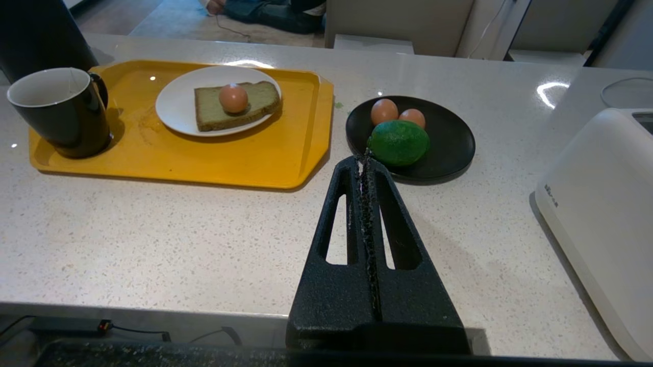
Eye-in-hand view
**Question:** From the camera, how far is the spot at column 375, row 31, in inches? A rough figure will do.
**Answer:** Roughly 80 in.

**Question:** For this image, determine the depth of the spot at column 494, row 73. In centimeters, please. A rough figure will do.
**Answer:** Roughly 70 cm.

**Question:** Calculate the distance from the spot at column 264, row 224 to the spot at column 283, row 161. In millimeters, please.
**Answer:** Roughly 111 mm.

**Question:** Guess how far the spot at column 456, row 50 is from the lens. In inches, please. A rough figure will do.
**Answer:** Roughly 83 in.

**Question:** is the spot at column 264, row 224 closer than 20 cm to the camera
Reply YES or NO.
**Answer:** NO.

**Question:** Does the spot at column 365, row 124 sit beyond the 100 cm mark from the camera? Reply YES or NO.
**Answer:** NO.

